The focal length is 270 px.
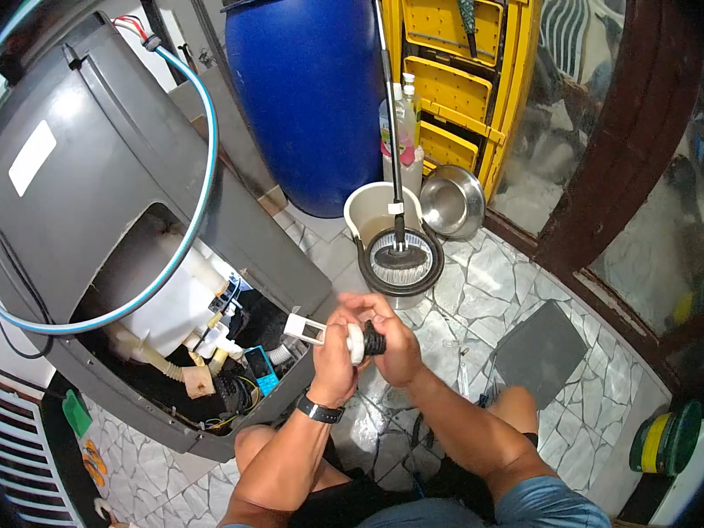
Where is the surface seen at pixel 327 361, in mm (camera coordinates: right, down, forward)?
(-30, 120, 317)

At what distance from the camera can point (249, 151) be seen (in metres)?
0.954

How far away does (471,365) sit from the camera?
80.3 cm

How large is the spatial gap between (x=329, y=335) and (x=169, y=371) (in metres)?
0.389

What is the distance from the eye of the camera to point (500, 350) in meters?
0.808

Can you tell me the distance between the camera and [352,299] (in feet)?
1.211

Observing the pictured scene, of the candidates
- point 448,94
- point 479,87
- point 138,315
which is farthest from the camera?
point 448,94

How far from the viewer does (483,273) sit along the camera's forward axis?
966mm

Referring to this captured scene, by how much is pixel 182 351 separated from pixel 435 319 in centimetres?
79.0

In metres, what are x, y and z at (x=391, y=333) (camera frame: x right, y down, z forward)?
(0.049, 0.086, 0.326)

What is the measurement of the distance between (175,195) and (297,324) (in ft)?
0.844

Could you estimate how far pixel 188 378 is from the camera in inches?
17.77

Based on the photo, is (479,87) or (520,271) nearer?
(479,87)

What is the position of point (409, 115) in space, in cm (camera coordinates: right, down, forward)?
(18.1, -46.5, 74.9)

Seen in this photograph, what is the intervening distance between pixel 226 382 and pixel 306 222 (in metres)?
0.758

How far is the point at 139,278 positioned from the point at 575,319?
4.522 ft

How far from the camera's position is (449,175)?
94.2cm

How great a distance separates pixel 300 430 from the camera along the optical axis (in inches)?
11.94

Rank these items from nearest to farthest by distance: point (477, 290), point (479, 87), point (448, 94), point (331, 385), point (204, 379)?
point (331, 385)
point (204, 379)
point (479, 87)
point (448, 94)
point (477, 290)

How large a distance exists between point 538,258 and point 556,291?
0.163 meters

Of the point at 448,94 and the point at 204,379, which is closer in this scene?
the point at 204,379

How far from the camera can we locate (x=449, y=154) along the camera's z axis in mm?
911

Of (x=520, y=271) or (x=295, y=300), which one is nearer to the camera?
(x=295, y=300)
